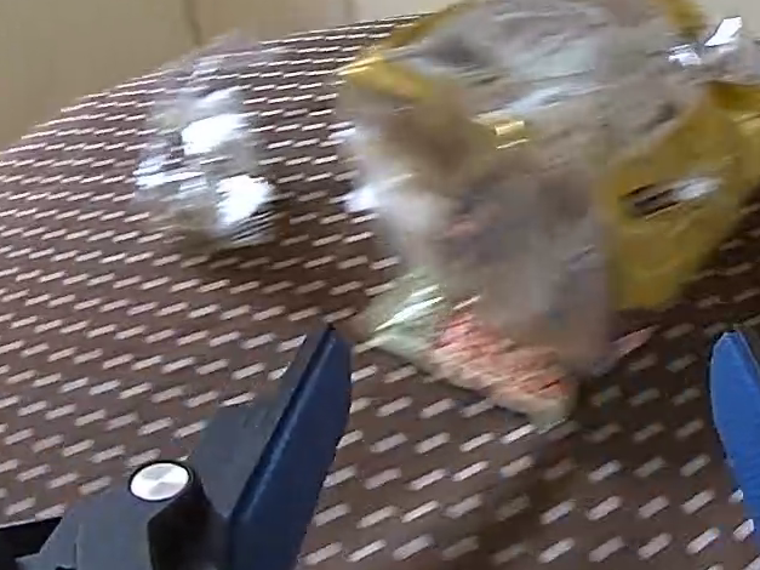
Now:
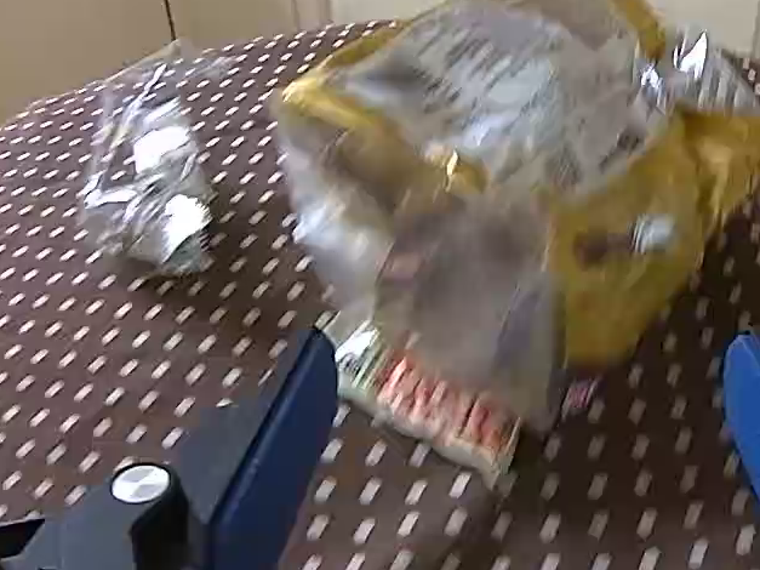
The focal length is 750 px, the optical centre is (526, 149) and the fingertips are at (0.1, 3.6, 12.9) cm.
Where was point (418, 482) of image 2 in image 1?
[478, 432]
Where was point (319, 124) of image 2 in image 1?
[383, 96]
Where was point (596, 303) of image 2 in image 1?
[645, 257]
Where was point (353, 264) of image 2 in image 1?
[417, 228]
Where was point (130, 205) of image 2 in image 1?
[188, 186]
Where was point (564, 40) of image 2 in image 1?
[603, 21]
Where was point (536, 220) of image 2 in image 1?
[586, 181]
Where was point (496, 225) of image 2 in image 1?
[550, 186]
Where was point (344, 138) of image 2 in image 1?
[407, 109]
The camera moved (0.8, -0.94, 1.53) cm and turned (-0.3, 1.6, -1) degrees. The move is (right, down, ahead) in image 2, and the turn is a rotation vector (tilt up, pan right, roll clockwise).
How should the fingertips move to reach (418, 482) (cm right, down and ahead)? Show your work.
Match in image 1: (478, 432)
Lens distortion: too large to triangulate
Depth ≈ 17.4 cm
Right of the camera ≈ -2.7 cm
Down from the camera ≈ 8.4 cm
From the fingertips = (right, down, depth) − fingertips = (-2.7, 8.4, 17.4) − (0.1, 3.6, 12.9) = (-2.8, 4.8, 4.5) cm
Between the fingers? no
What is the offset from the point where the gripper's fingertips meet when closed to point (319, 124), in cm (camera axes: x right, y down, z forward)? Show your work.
Match in image 1: (383, 96)
Lens distortion: too large to triangulate
Depth ≈ 18.4 cm
Right of the camera = (x − centre x) × depth / focal length = (319 − 526) × 18.4 / 750 = -5.1 cm
Down from the camera = (y − centre y) × depth / focal length = (124 − 149) × 18.4 / 750 = -0.6 cm
From the fingertips = (right, down, depth) − fingertips = (-5.1, -0.6, 18.4) − (0.1, 3.6, 12.9) = (-5.2, -4.2, 5.5) cm
Between the fingers? no
